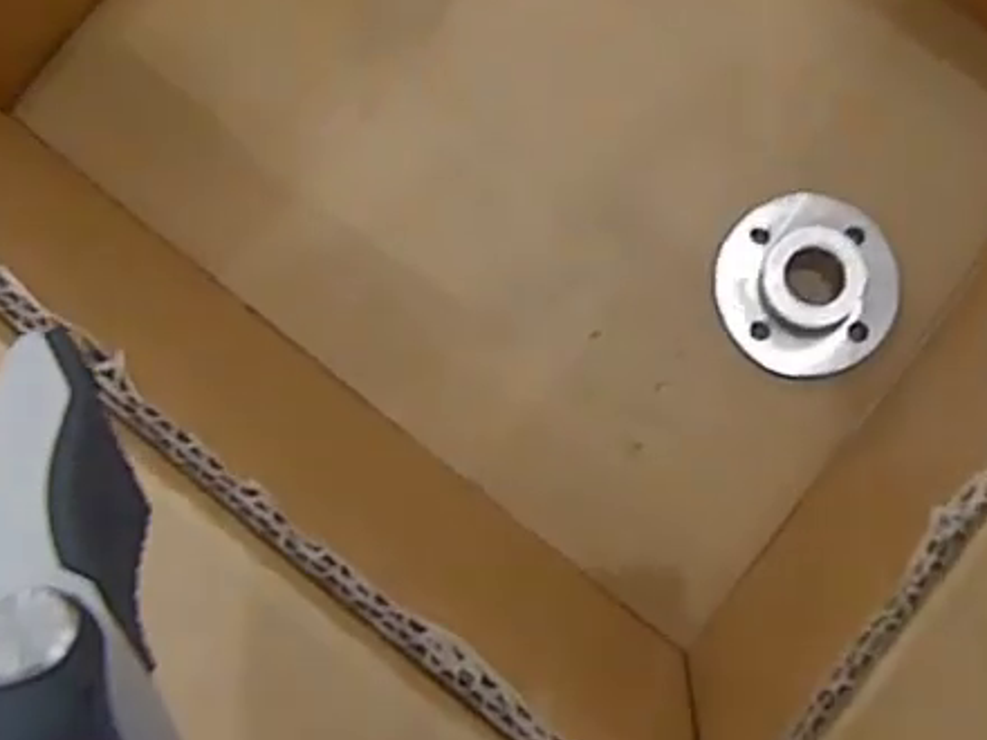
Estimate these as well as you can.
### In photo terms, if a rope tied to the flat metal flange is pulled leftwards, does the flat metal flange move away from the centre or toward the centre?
toward the centre

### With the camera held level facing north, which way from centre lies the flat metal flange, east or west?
east

